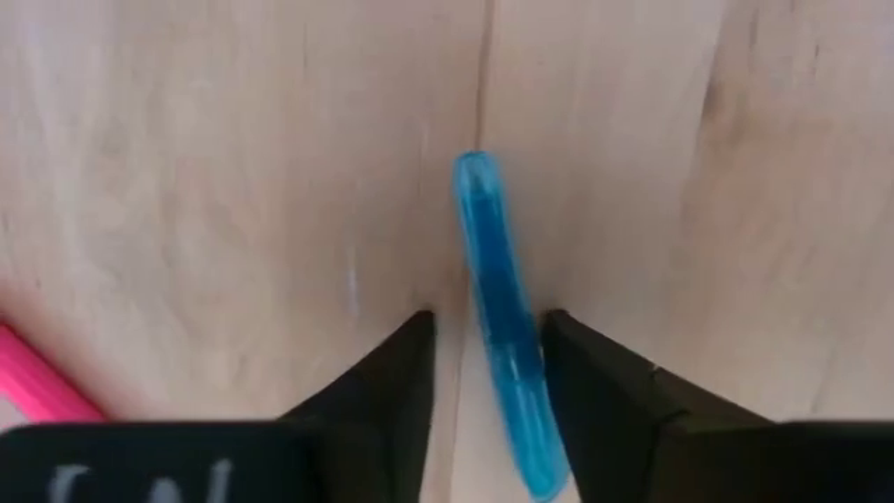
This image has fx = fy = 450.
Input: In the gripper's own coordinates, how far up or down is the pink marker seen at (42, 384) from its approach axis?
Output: down: 0.007m
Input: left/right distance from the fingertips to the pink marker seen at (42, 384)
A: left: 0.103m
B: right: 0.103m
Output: A: left: 0.103m
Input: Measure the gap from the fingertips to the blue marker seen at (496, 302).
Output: 0.016m
